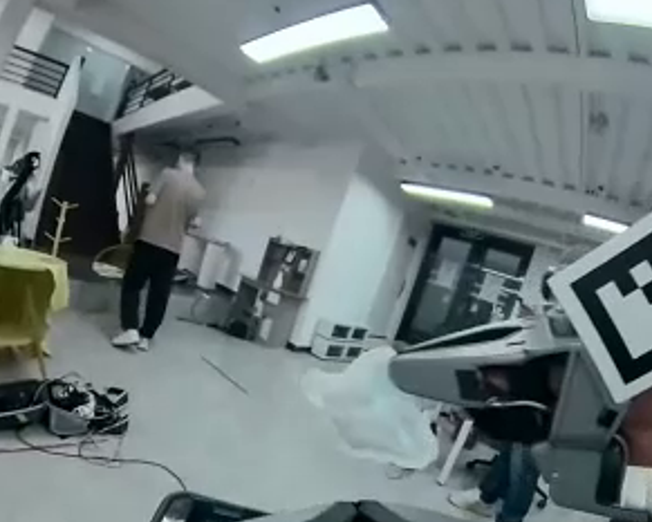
Question: What's the 3D distance the point at [252, 247] to the point at [59, 187]? Report lengths in feet. Return JSON.
Answer: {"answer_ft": 12.9}

Question: Of the two, the point at [252, 247] and the point at [155, 350], which is closest to the camera? Return JSON.
Answer: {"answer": "point at [155, 350]"}

Question: which is nearer, the point at [491, 276] or the point at [59, 187]
Return JSON.
Answer: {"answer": "point at [491, 276]"}

Question: farther from camera: the point at [196, 52] than the point at [592, 406]? Return JSON.
Answer: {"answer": true}

Question: How much distance separates the camera from the point at [133, 301]? Report lengths in feet. Return JSON.
Answer: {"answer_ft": 8.9}

